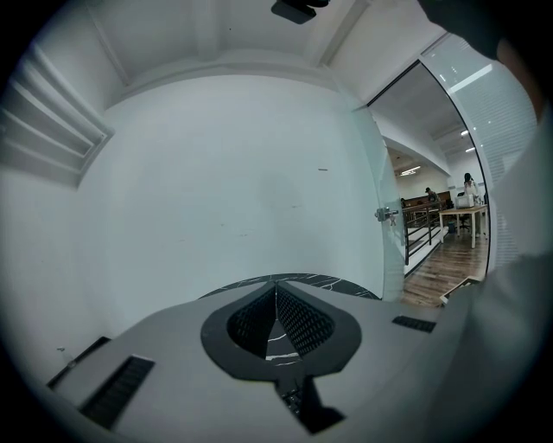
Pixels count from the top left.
Operator: Which of the spot at pixel (x=365, y=173) and the spot at pixel (x=311, y=174) is at the front, depth-wise?
Options: the spot at pixel (x=311, y=174) | the spot at pixel (x=365, y=173)
Robot: the spot at pixel (x=311, y=174)
Operator: closer to camera: the spot at pixel (x=371, y=275) or the spot at pixel (x=182, y=240)?
Options: the spot at pixel (x=182, y=240) | the spot at pixel (x=371, y=275)
Robot: the spot at pixel (x=182, y=240)
Operator: Measure the straight-line distance from the spot at pixel (x=311, y=174) to the spot at pixel (x=371, y=275).
Options: 70.5 inches | 116.7 inches | 42.5 inches
Robot: 42.5 inches
